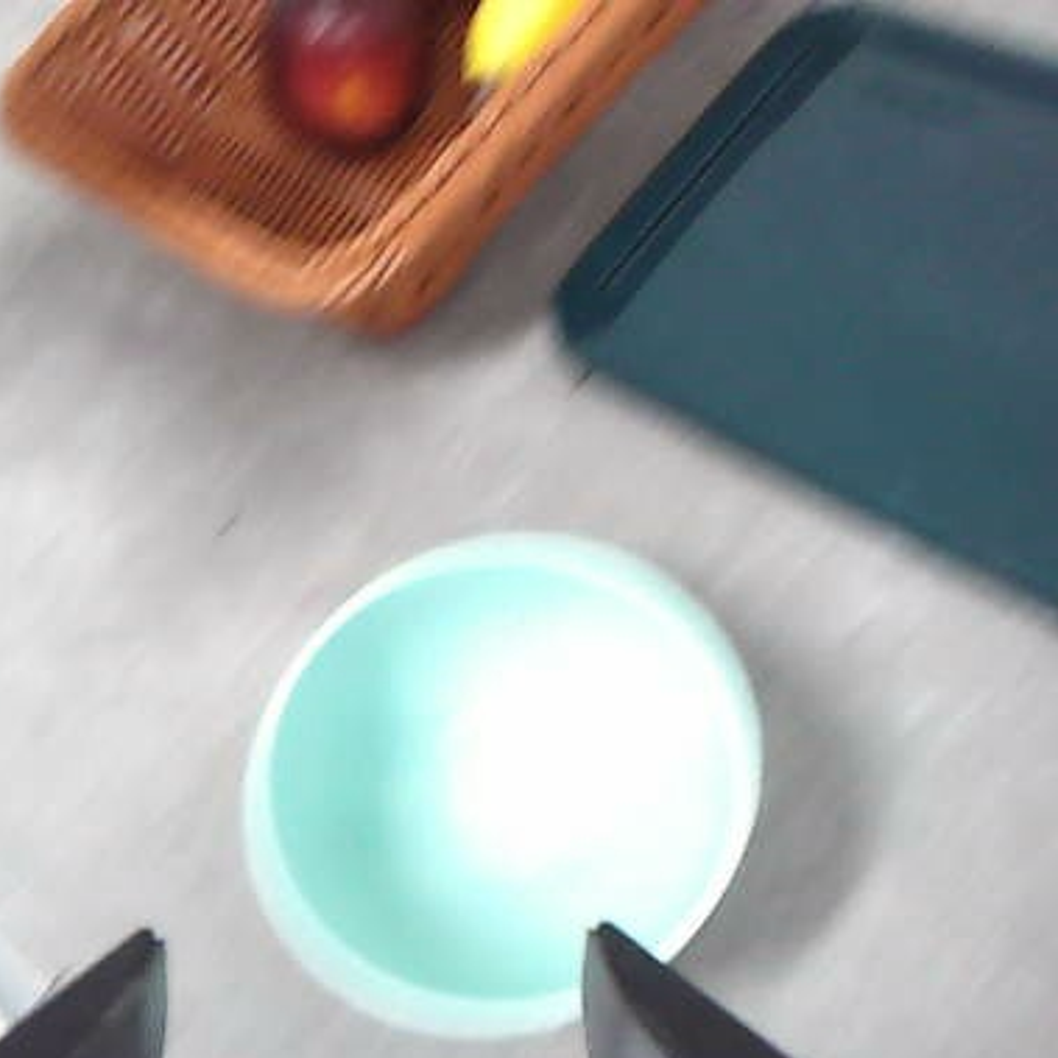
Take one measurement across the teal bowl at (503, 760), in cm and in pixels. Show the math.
Real size ≈ 13.1 cm
Opposite edges: (275, 925), (725, 639)
Apparent size = √((725 − 275)² + (925 − 639)²) = 533 px
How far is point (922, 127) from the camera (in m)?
0.390
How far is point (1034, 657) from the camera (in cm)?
31.9
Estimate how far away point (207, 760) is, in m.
0.384
